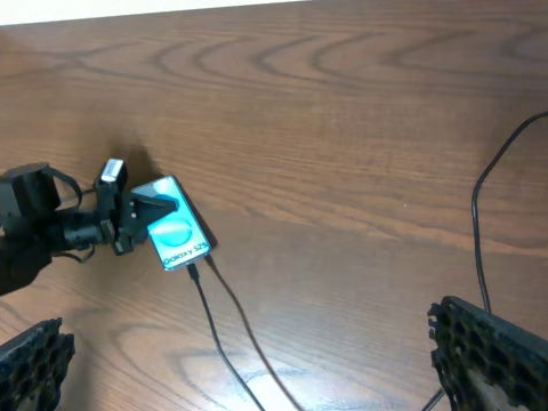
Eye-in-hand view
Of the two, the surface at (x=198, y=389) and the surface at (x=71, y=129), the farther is the surface at (x=71, y=129).
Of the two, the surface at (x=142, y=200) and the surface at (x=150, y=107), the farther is the surface at (x=150, y=107).
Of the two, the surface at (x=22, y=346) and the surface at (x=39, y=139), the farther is the surface at (x=39, y=139).
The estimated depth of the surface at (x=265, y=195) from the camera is 52.7 cm.
